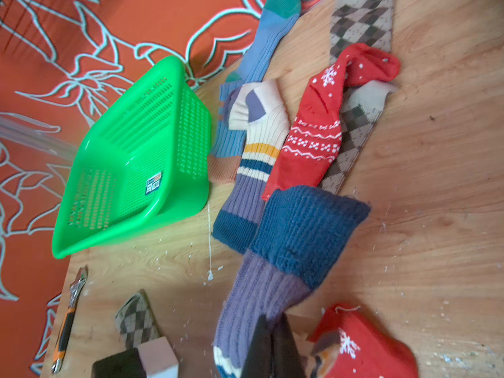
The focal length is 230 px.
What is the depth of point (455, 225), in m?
0.187
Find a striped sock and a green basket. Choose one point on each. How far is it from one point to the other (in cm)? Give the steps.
Striped sock: pixel (258, 113), depth ≈ 33.3 cm
Green basket: pixel (137, 184), depth ≈ 51.9 cm
Difference across the image ≈ 30.3 cm
Depth difference = 51.9 - 33.3 = 18.6 cm
Total distance = √(difference across the image² + depth difference²) = √(30.3² + 18.6²) = 35.6 cm
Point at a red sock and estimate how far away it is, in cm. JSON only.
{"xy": [312, 144], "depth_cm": 27.4}
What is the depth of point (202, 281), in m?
0.330
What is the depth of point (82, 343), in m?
0.468
